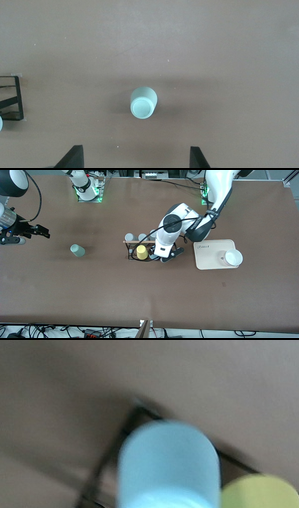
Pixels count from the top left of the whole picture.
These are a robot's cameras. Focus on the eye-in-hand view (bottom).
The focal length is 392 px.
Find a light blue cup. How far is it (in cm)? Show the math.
Position in the image: (167, 497)
Edge pixels: (116, 498), (220, 498)
Apparent span = 220 - 116 = 104 px
Physical span ≈ 6.4 cm
Depth = focal length × physical span / apparent span = 392 × 6.4 / 104 = 24.1 cm
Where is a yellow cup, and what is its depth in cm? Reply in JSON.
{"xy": [264, 500], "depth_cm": 28.4}
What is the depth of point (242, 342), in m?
0.358
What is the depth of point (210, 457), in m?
0.278
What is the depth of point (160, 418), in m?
0.371
